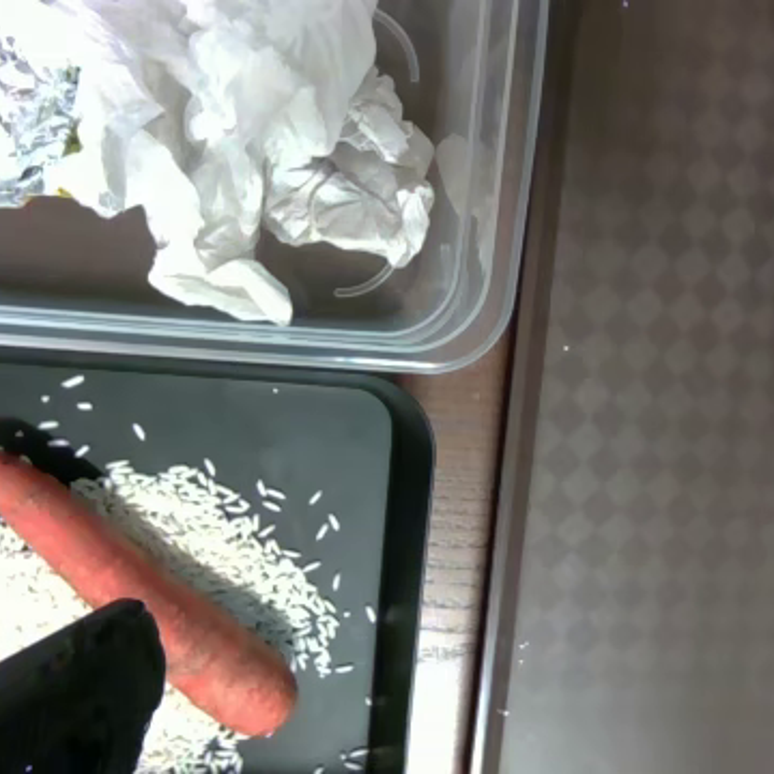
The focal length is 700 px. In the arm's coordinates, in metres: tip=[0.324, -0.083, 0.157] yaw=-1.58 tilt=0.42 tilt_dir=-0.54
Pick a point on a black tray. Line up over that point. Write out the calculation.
Black tray: at (314, 431)
Where the gripper would land: (381, 437)
Error right in the image ≈ -0.023 m
Error up in the image ≈ 0.003 m
Image right, in the arm's axes = (cos(yaw), sin(yaw)) = (cos(-1.58), sin(-1.58)) = (-0.009, -1.000)
Image up, in the arm's axes = (-sin(yaw), cos(yaw)) = (1.000, -0.009)
Move = error right * image right + error up * image up = -0.023 * (-0.009, -1.000) + 0.003 * (1.000, -0.009) = (0.003, 0.023) m
Goal = tip + move = (0.324, -0.083) + (0.003, 0.023) = (0.327, -0.060) m
Distance to move = sqrt(0.003^2 + 0.023^2) = 0.023 m
Lined up before moving (within 0.02 m)? 0.023 >= 0.02, so no
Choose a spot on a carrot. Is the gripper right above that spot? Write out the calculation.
Carrot: at (228, 669)
Where the gripper would land: (381, 437)
Error right in the image ≈ -0.051 m
Error up in the image ≈ -0.071 m
Image right, in the arm's axes = (cos(yaw), sin(yaw)) = (cos(-1.58), sin(-1.58)) = (-0.009, -1.000)
Image up, in the arm's axes = (-sin(yaw), cos(yaw)) = (1.000, -0.009)
Move = error right * image right + error up * image up = -0.051 * (-0.009, -1.000) + (-0.071) * (1.000, -0.009) = (-0.071, 0.052) m
Goal = tip + move = (0.324, -0.083) + (-0.071, 0.052) = (0.253, -0.031) m
Distance to move = sqrt((-0.071)^2 + 0.052^2) = 0.088 m
Lined up (within 0.02 m)? 0.088 >= 0.02, so no
